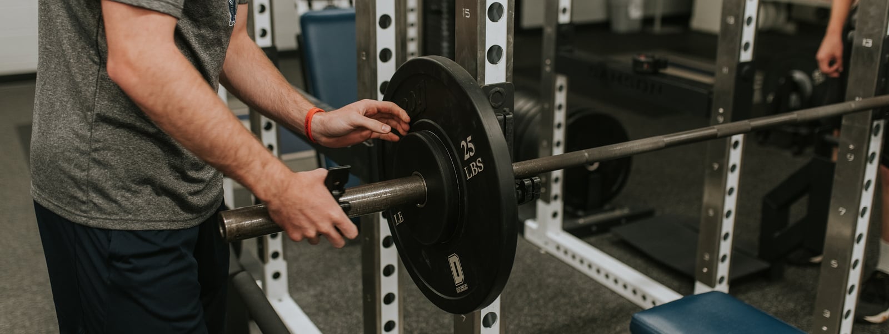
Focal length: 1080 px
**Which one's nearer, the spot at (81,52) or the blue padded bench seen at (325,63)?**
the spot at (81,52)

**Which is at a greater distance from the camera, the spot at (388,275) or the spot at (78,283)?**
the spot at (388,275)

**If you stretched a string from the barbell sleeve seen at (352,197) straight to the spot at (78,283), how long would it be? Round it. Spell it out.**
fifty centimetres

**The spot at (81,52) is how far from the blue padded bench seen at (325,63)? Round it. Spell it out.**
one hundred ninety-four centimetres

